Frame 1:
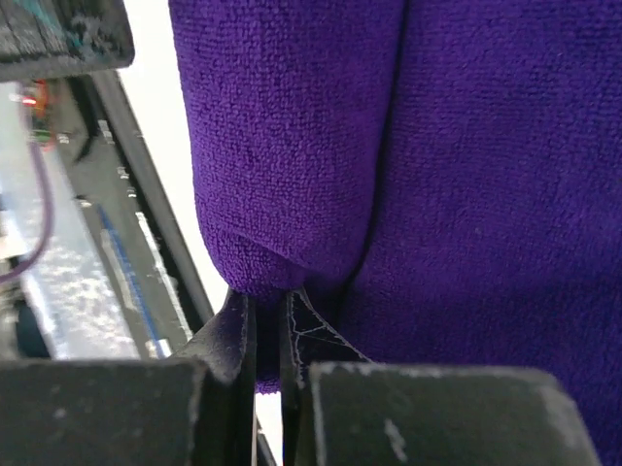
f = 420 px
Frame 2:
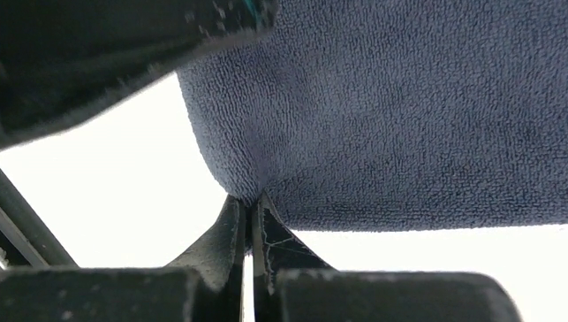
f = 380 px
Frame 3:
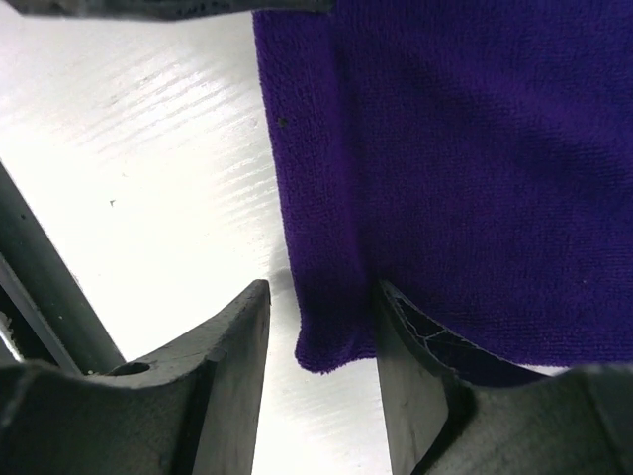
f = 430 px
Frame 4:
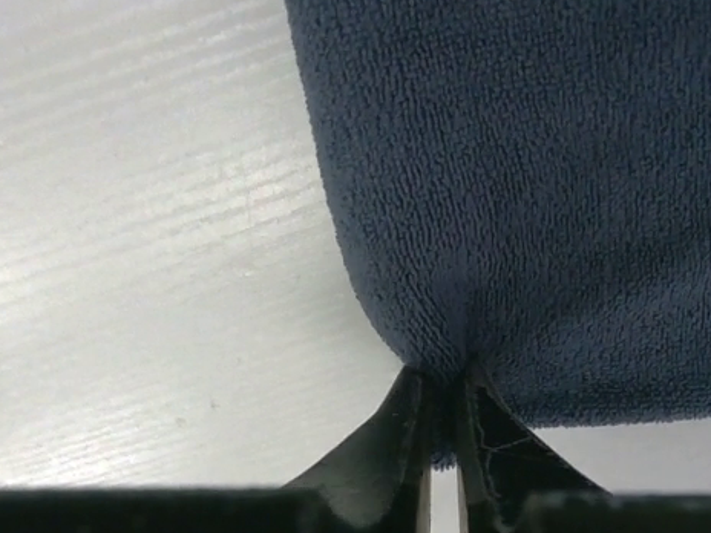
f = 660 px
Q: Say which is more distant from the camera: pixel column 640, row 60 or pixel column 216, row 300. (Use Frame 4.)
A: Pixel column 216, row 300
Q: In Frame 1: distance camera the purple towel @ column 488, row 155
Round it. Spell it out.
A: Four inches
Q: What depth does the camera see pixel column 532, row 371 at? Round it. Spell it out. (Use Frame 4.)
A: Five inches
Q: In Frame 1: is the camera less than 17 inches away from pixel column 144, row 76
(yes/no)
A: Yes
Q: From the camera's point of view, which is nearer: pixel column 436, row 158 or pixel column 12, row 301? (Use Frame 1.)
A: Pixel column 436, row 158
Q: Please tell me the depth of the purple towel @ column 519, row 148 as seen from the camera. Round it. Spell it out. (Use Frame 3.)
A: Five inches
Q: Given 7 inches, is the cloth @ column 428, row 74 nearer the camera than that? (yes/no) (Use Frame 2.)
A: Yes
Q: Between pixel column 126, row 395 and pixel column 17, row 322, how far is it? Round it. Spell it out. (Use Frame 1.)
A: Thirty-eight inches
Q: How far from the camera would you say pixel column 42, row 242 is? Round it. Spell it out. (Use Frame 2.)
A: Seven inches
